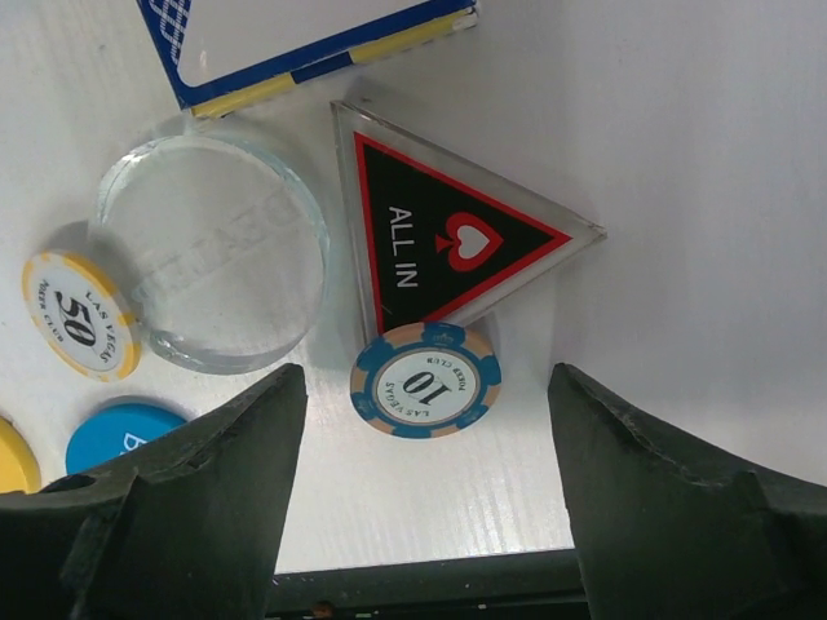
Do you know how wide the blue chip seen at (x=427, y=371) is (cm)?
4 cm
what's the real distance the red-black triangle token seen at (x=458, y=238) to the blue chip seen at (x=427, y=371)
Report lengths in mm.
34 mm
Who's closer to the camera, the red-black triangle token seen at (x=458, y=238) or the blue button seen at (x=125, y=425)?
The red-black triangle token
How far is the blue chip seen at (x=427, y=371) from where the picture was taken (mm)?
140 mm
